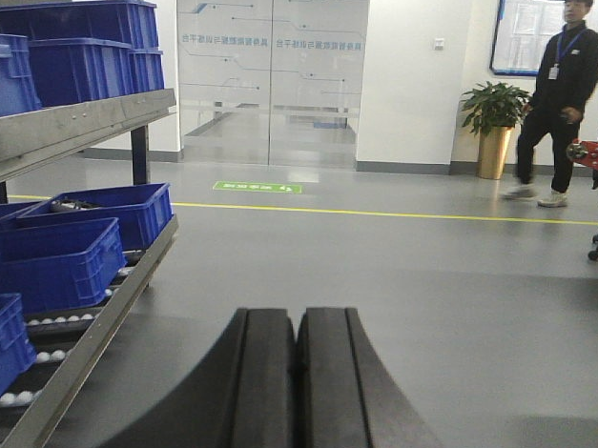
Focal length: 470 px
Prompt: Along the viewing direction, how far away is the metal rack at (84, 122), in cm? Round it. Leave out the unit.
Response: 106

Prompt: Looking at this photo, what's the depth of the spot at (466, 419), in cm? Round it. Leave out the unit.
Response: 147

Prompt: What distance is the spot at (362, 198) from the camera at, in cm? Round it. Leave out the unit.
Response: 374

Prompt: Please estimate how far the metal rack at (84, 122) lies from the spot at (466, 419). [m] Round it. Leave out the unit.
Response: 1.36

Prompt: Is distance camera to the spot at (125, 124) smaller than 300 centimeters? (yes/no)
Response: yes

